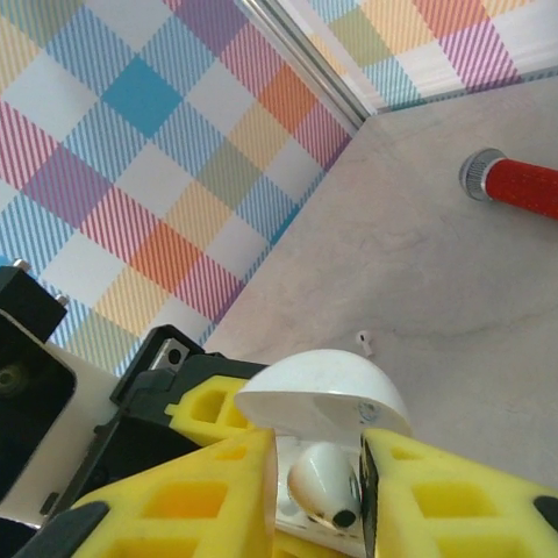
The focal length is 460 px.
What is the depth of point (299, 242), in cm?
71.9
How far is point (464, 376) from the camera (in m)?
0.368
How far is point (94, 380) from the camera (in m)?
0.155
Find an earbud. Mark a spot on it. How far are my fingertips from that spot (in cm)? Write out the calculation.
Where the fingertips would meet: at (319, 452), depth ≈ 9.3 cm
Earbud: at (323, 485), depth ≈ 9.3 cm
Forward = object depth - fingertip depth = 9.3 - 9.3 = 0.0 cm
Right of the fingertips ≈ 0.1 cm
Down from the fingertips ≈ 0.7 cm
Total distance = √(forward² + right² + down²) = √(0.0² + 0.1² + 0.7²) = 0.7 cm
